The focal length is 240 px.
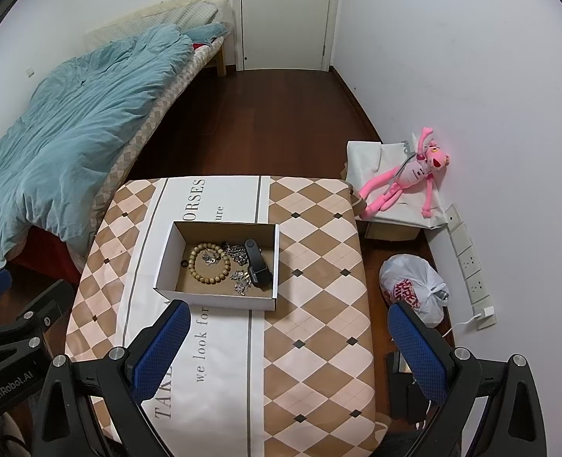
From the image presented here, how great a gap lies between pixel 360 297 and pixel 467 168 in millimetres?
609

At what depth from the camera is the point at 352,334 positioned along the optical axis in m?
0.337

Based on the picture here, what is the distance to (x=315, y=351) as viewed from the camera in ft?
1.063

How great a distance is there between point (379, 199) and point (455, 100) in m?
0.482

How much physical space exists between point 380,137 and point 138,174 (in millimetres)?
1405

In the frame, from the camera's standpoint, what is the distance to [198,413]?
26.1 cm

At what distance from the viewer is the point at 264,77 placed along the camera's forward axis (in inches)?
74.34

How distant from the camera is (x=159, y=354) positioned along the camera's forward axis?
2.97 inches

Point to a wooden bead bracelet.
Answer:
(209, 262)

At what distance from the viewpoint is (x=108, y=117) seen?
51.1 centimetres

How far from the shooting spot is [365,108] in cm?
140.8

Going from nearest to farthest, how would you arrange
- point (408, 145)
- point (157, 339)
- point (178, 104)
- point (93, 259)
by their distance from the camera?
point (157, 339) < point (93, 259) < point (408, 145) < point (178, 104)

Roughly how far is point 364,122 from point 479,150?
40.85 inches

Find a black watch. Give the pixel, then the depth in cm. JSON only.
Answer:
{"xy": [258, 264], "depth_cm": 35.2}

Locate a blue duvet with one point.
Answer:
(66, 134)

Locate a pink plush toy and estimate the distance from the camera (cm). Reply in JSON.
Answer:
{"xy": [402, 175], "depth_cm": 80.1}

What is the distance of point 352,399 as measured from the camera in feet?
0.913

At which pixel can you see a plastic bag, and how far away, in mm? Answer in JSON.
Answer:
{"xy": [413, 288], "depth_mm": 641}

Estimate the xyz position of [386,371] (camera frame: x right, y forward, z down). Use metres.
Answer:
(0.362, 0.656, 0.492)

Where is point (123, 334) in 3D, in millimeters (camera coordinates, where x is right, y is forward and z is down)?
(-276, 318, 181)

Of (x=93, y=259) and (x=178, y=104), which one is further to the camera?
(x=178, y=104)

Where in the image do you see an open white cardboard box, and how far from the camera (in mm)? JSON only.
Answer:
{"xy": [212, 298], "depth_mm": 315}

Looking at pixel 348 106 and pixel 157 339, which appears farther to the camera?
pixel 348 106
